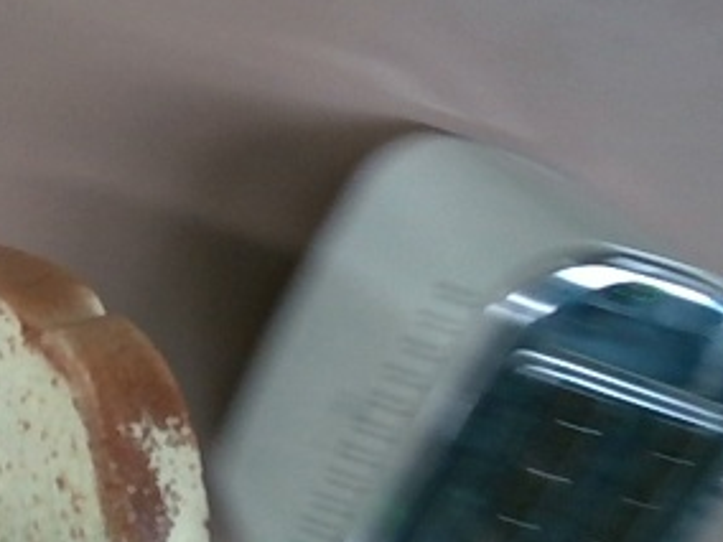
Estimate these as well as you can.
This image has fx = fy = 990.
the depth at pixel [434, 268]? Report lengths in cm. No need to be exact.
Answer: Approx. 42 cm.
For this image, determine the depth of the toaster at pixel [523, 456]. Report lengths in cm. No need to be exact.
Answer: Approx. 41 cm.
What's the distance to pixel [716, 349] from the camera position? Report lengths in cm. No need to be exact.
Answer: Approx. 42 cm.
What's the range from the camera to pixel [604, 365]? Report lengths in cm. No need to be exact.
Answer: Approx. 40 cm.
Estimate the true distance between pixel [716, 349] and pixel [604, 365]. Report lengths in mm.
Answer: Approx. 48 mm.
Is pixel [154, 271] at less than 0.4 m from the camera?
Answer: No.
